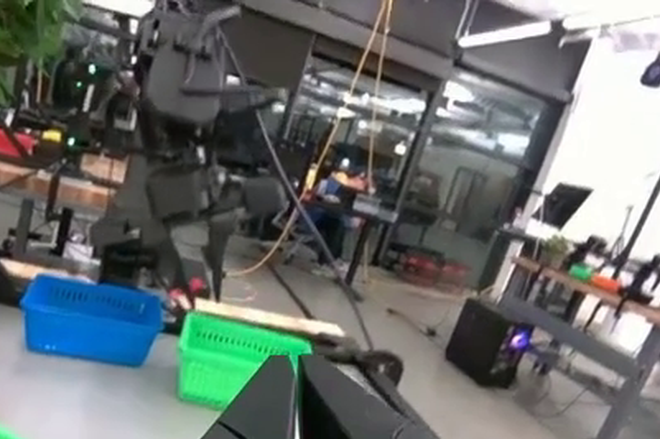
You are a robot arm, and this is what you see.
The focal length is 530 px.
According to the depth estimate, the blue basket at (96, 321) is 62.5 cm from the camera.
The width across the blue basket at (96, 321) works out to 15.6 cm.
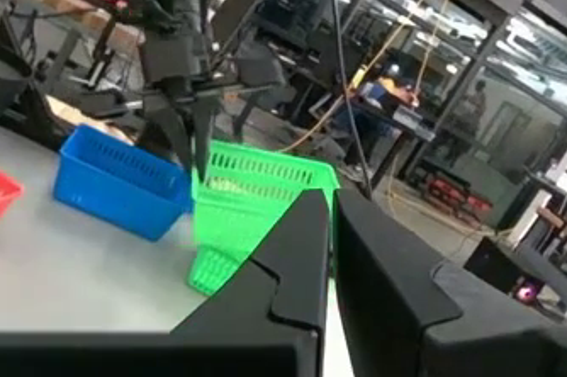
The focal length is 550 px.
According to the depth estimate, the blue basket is 64.0 cm from the camera.
